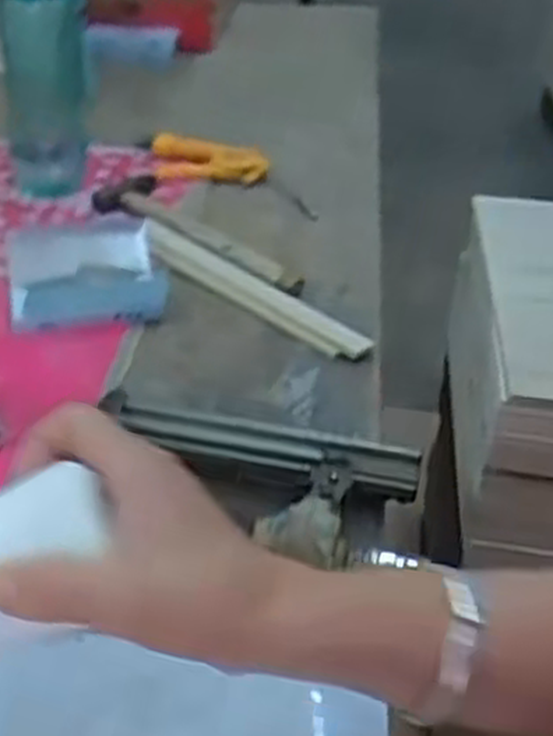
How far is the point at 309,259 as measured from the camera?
34.03 inches

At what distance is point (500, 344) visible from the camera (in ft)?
2.085

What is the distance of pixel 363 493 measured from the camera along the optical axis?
23.79 inches

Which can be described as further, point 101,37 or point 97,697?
point 101,37

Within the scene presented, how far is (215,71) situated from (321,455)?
0.857 meters

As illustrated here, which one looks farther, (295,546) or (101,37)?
(101,37)

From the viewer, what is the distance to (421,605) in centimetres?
37.0

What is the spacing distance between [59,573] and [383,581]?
127mm

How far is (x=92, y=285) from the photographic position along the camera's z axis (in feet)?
2.617

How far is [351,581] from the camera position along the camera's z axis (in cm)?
37.5

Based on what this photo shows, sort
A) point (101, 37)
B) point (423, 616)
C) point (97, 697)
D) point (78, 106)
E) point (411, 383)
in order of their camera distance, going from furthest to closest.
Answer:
point (411, 383) > point (101, 37) > point (78, 106) > point (97, 697) > point (423, 616)

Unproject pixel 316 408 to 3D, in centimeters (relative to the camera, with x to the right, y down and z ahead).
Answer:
(2.8, 3.0, 70.9)

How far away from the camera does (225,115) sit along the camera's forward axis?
52.81 inches

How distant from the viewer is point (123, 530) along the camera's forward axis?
1.157ft

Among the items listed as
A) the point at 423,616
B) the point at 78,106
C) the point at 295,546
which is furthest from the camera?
the point at 78,106

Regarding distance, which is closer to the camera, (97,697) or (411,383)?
(97,697)

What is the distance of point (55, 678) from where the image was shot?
46.5cm

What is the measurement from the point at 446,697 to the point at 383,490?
0.235 m

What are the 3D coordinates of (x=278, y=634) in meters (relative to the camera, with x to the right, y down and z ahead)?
(0.001, 0.100, 0.356)

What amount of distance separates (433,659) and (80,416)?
0.551 feet

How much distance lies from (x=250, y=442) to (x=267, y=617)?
26.7cm

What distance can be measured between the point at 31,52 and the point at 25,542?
70.7 cm

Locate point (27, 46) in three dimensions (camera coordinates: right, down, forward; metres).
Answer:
(-0.243, -0.311, 0.924)
